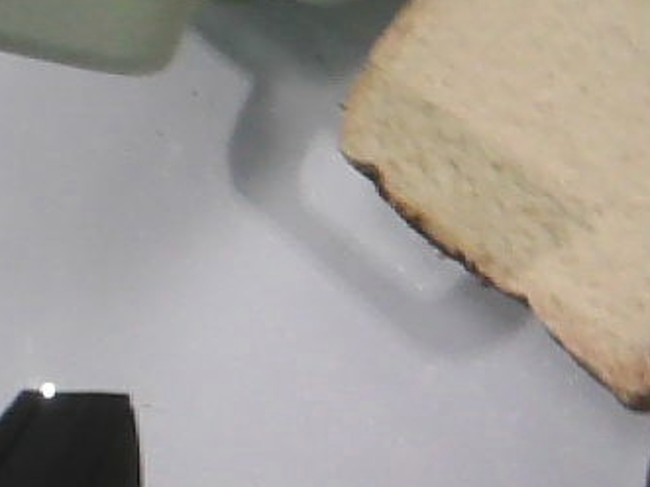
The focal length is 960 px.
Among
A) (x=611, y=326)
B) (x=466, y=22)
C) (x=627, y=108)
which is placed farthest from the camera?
(x=466, y=22)

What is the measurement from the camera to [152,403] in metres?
0.397

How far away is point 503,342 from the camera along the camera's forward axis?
0.290m

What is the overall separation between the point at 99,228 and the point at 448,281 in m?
0.201

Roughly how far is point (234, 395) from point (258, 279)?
44mm

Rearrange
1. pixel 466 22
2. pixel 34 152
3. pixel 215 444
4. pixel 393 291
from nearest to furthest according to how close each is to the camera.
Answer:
pixel 466 22, pixel 393 291, pixel 215 444, pixel 34 152

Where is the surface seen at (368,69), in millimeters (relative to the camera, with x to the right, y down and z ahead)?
(13, -53, 295)

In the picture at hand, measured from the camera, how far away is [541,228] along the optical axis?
0.241 metres

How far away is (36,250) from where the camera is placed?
0.482m

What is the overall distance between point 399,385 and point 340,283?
46mm

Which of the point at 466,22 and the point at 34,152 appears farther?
the point at 34,152

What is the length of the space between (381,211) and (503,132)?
0.081 metres

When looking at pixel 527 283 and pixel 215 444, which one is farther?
pixel 215 444

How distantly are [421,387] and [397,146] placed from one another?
8.1 cm

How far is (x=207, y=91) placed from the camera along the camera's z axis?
414 millimetres

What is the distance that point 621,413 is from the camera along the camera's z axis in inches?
10.24

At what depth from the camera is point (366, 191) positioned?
0.340 metres

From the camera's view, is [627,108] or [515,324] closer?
[627,108]

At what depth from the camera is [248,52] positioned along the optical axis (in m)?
0.400

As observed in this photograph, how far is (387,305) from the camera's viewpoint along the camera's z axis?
1.063ft

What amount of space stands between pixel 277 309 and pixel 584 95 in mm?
153

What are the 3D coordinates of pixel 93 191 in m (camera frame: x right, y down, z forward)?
(-0.107, -0.024, 0.457)

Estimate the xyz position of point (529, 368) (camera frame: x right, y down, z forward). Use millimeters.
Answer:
(61, 37, 282)
